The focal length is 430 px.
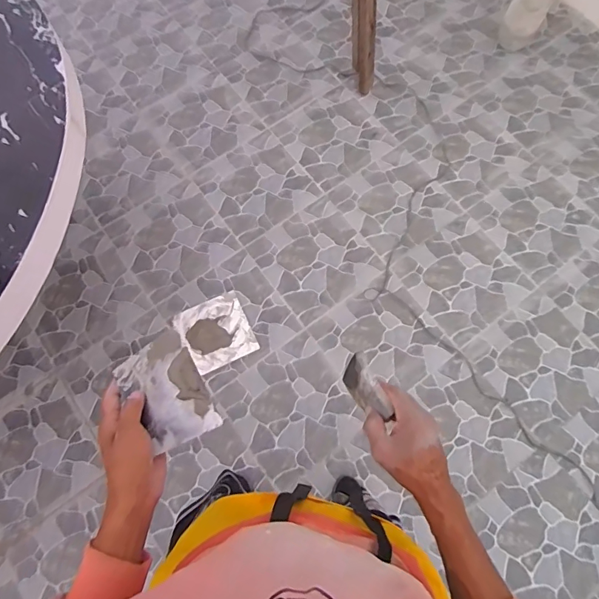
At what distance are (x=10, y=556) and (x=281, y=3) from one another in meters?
2.326

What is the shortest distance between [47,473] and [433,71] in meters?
2.076

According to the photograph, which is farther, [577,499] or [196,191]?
[196,191]

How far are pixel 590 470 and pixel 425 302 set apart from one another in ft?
2.463

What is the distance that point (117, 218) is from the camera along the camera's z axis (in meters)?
1.609

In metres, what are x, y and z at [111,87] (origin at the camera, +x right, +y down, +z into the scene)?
(-0.784, -0.883, 1.782)

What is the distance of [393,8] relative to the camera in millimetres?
1918

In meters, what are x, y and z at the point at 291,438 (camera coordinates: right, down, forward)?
(-0.025, 0.459, 1.411)

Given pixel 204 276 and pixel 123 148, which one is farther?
pixel 123 148

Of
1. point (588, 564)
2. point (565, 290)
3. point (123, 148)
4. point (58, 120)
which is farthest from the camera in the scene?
point (123, 148)

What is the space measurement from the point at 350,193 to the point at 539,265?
0.751 metres

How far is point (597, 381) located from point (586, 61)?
129.0 cm

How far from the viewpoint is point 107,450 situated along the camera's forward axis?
455mm

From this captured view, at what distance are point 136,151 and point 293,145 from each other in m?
0.638

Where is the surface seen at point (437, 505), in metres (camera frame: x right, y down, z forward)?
(0.145, 0.217, 0.449)

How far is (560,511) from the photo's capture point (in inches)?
53.03

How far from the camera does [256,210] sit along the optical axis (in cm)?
164.1

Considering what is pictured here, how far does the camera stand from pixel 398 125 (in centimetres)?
175.7

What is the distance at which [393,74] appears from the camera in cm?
180.7

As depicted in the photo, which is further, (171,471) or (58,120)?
(171,471)

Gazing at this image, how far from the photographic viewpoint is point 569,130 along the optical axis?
1.702 metres

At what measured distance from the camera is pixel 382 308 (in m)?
1.533

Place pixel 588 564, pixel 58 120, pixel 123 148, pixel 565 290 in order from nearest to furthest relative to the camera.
pixel 58 120, pixel 588 564, pixel 565 290, pixel 123 148
